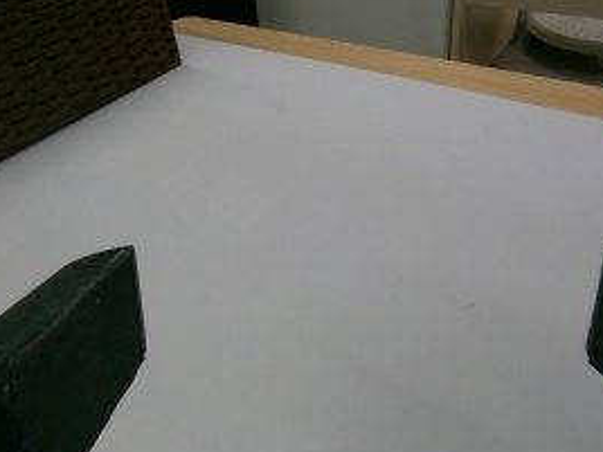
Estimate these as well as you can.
**I'd like the distance from the camera to point x=336, y=282. Answer in a sentence.**
The distance from the camera to point x=336, y=282 is 28.1 cm.

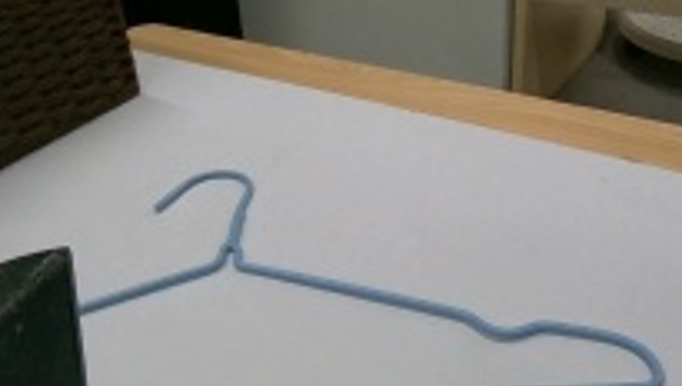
**I'd like the distance from the camera to point x=131, y=294. Answer in a sentence.**
The distance from the camera to point x=131, y=294 is 37.7 cm.

